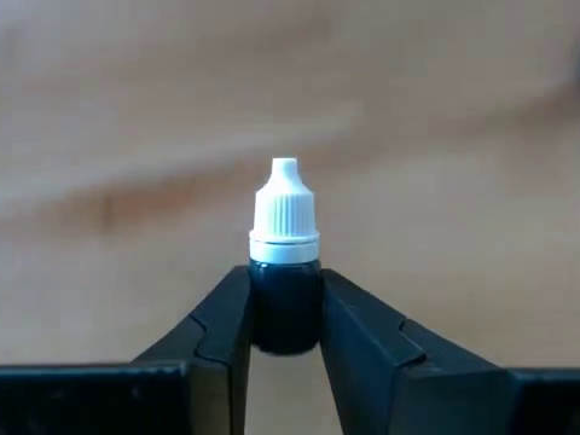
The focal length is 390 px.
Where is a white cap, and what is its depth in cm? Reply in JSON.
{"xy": [284, 235], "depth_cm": 9.5}
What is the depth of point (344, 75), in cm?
12.0
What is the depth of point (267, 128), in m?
0.12
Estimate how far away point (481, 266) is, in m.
0.12
